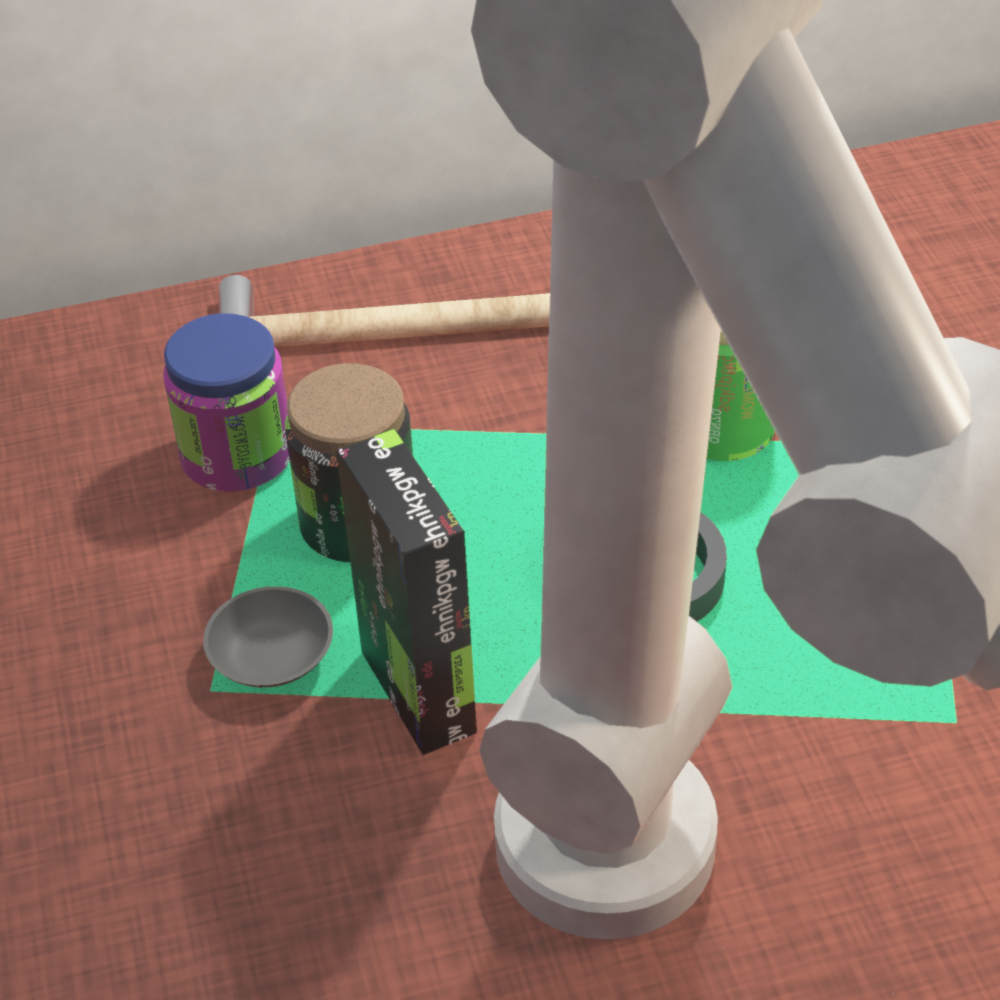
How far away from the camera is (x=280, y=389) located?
133.4 cm

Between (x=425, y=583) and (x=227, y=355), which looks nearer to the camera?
(x=425, y=583)

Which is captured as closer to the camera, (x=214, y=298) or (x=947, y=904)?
(x=947, y=904)

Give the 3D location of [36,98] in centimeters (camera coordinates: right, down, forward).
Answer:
(-38.9, -33.7, 162.9)

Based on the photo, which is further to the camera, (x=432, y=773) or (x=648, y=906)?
(x=432, y=773)

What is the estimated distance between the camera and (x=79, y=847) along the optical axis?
3.815ft

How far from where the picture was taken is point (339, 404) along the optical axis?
1.26m

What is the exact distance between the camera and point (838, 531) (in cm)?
75.3

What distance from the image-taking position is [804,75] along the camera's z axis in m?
0.73

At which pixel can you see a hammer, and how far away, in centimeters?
(387, 317), 146.2 centimeters

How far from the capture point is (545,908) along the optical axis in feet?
3.61

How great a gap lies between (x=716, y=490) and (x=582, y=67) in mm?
680

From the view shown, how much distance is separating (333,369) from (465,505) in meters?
0.14

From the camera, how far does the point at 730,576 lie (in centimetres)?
130.0

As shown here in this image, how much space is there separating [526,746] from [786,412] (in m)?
0.32

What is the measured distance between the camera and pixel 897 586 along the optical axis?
755mm

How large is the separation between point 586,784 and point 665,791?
0.05 metres

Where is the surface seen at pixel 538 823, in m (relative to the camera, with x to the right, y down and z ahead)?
(0.021, 0.178, 1.067)

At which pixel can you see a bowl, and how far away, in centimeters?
(268, 636), 126.9 centimeters
